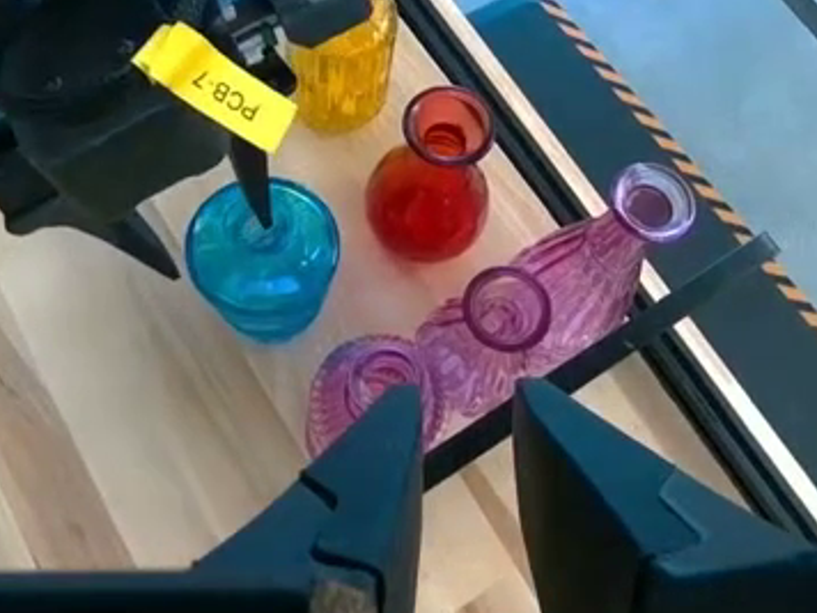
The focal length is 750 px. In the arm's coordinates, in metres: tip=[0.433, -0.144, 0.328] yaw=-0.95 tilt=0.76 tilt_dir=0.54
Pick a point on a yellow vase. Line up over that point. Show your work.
Yellow vase: pixel (340, 67)
Where the gripper would land: (373, 546)
Offset right in the image ≈ -0.026 m
Offset up in the image ≈ 0.233 m
Image right, in the arm's axes = (cos(yaw), sin(yaw)) = (cos(-0.95), sin(-0.95)) = (0.582, -0.813)
Image up, in the arm's axes = (-sin(yaw), cos(yaw)) = (0.813, 0.582)
Move = offset right × image right + offset up × image up = -0.026 × (0.582, -0.813) + 0.233 × (0.813, 0.582) = (0.174, 0.157) m
Goal = tip + move = (0.433, -0.144) + (0.174, 0.157) = (0.607, 0.013) m
Length of the move = √(0.174² + 0.157²) = 0.234 m
Lined up before the move (within 0.02 m)? 0.234 ≥ 0.02, so no
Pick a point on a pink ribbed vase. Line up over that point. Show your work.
Pink ribbed vase: pixel (584, 262)
Where the gripper would land: (373, 546)
Offset right in the image ≈ 0.084 m
Offset up in the image ≈ 0.111 m
Image right, in the arm's axes = (cos(yaw), sin(yaw)) = (cos(-0.95), sin(-0.95)) = (0.582, -0.813)
Image up, in the arm's axes = (-sin(yaw), cos(yaw)) = (0.813, 0.582)
Move = offset right × image right + offset up × image up = 0.084 × (0.582, -0.813) + 0.111 × (0.813, 0.582) = (0.139, -0.004) m
Goal = tip + move = (0.433, -0.144) + (0.139, -0.004) = (0.572, -0.148) m
Length of the move = √(0.139² + (-0.004)²) = 0.139 m
Lined up before the move (within 0.02 m)? 0.139 ≥ 0.02, so no
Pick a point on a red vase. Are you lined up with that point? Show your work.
Red vase: pixel (425, 182)
Where the gripper would land: (373, 546)
Offset right in the image ≈ 0.018 m
Offset up in the image ≈ 0.166 m
Image right, in the arm's axes = (cos(yaw), sin(yaw)) = (cos(-0.95), sin(-0.95)) = (0.582, -0.813)
Image up, in the arm's axes = (-sin(yaw), cos(yaw)) = (0.813, 0.582)
Move = offset right × image right + offset up × image up = 0.018 × (0.582, -0.813) + 0.166 × (0.813, 0.582) = (0.145, 0.082) m
Goal = tip + move = (0.433, -0.144) + (0.145, 0.082) = (0.578, -0.062) m
Length of the move = √(0.145² + 0.082²) = 0.167 m
Lined up (within 0.02 m)? 0.167 ≥ 0.02, so no
